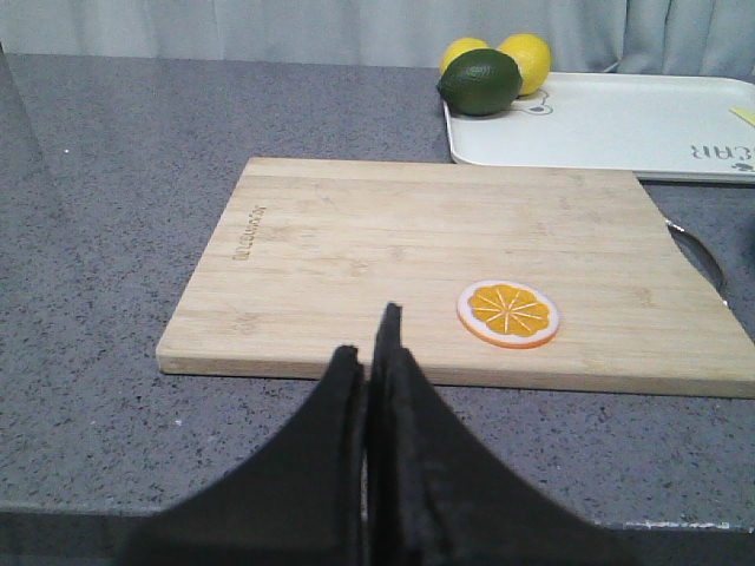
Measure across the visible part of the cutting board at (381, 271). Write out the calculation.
True span ≈ 32.7 cm
Opposite edges: (198, 264), (707, 285)
Apparent span = √((707 − 198)² + (285 − 264)²) = 509 px
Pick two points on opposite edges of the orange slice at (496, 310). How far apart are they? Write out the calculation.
True span ≈ 5.8 cm
Opposite edges: (457, 301), (557, 326)
Apparent span = √((557 − 457)² + (326 − 301)²) = 103 px
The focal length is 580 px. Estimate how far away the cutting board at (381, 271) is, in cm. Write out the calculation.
Depth = focal length × true span ÷ apparent span = 580 × 32.7 ÷ 509 = 37.3 cm
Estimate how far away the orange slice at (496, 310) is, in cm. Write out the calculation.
Depth = focal length × true span ÷ apparent span = 580 × 5.8 ÷ 103 = 32.7 cm
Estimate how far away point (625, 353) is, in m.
0.319
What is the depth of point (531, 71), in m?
0.650
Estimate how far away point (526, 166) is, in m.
0.503
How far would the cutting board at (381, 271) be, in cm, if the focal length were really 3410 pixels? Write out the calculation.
Depth = focal length × true span ÷ apparent span = 3410 × 32.7 ÷ 509 = 219.1 cm
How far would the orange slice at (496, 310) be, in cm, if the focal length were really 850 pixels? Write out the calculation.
Depth = focal length × true span ÷ apparent span = 850 × 5.8 ÷ 103 = 47.9 cm
